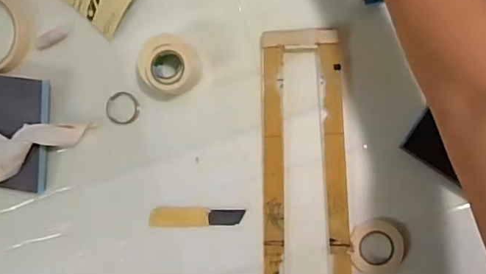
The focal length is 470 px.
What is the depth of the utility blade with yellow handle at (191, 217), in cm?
49.3
